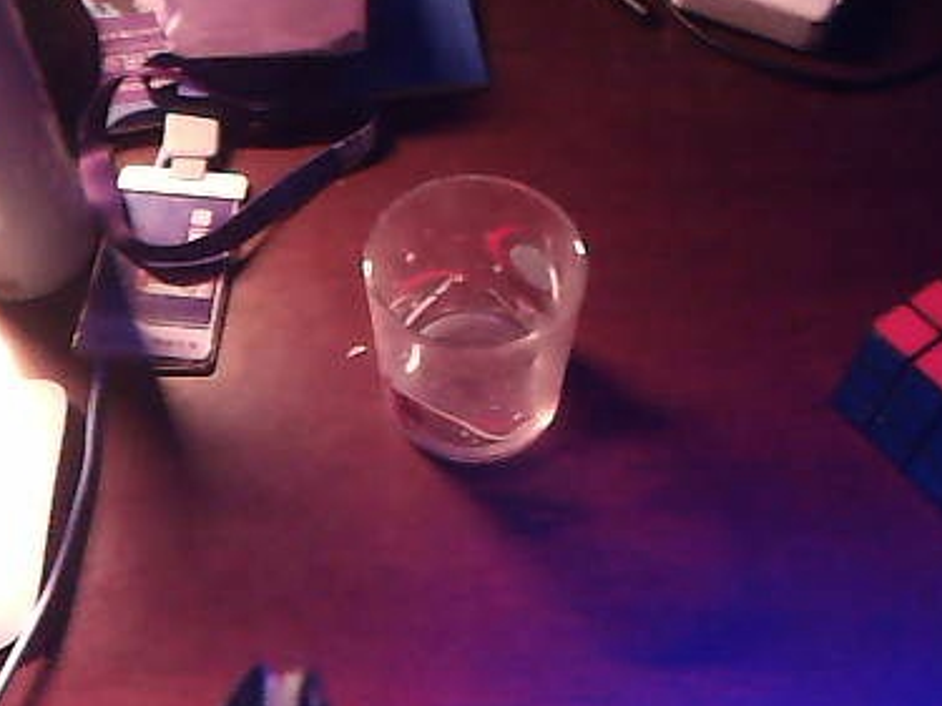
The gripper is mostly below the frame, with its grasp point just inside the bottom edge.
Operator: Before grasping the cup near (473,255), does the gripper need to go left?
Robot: No
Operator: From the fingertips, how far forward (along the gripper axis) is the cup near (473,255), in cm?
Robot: 33.2 centimeters more.
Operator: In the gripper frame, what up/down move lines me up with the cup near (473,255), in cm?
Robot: Shift 15.1 centimeters down.
